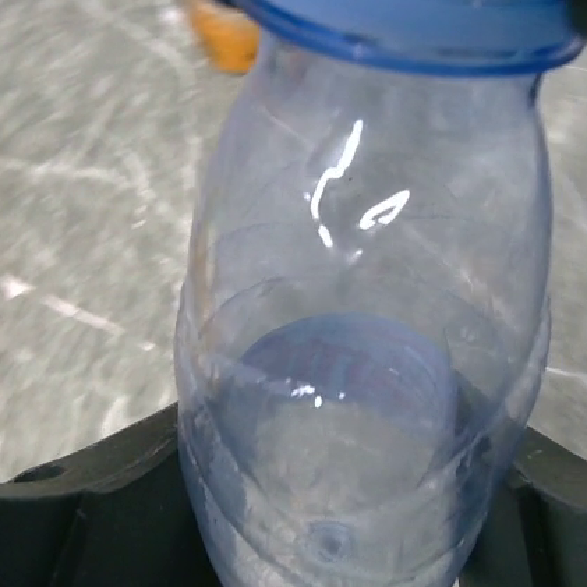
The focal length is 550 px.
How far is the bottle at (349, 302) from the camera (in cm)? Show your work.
Real span ≈ 22.7 cm
Endpoints: (182, 285), (549, 324)
Span in pixels = √((549 − 182)² + (324 − 285)²) = 369 px
Distance from the camera = focal length × real span / span in pixels = 550 × 22.7 / 369 = 33.8 cm
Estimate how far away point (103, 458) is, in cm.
8.1
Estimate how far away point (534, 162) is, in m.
0.353
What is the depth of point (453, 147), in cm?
34.7
